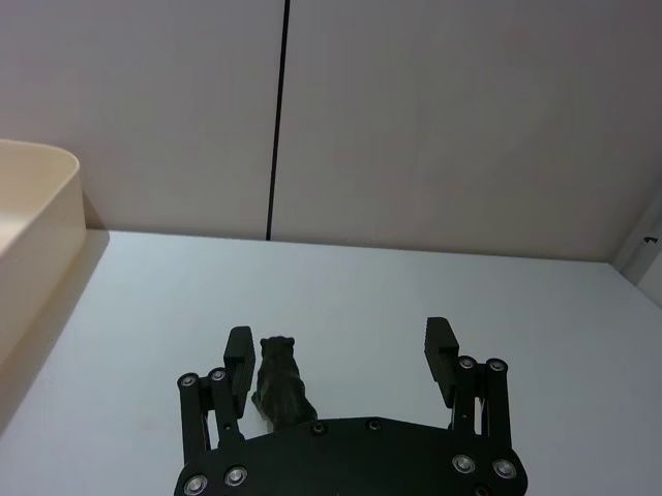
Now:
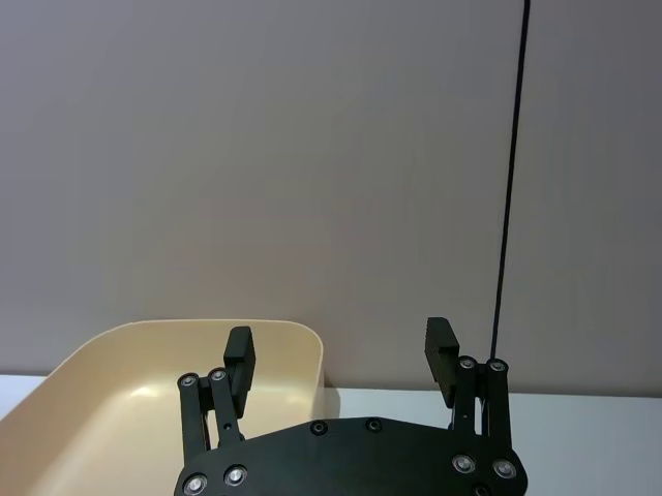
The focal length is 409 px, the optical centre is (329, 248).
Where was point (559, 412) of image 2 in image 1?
[321, 252]
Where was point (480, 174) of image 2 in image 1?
out of view
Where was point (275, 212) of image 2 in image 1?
out of view
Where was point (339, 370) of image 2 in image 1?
[114, 208]
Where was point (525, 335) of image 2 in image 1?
[298, 177]
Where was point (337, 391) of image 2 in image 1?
[109, 234]
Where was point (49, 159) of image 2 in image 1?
out of view
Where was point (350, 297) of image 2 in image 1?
[119, 117]
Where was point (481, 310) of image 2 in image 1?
[257, 146]
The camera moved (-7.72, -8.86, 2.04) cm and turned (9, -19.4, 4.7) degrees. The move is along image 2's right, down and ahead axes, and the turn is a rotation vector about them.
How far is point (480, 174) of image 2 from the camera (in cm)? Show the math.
Match in image 1: out of view, so can't triangulate
Depth: about 30.8 cm
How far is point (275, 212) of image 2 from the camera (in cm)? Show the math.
Match in image 1: out of view, so can't triangulate
Depth: about 34.5 cm
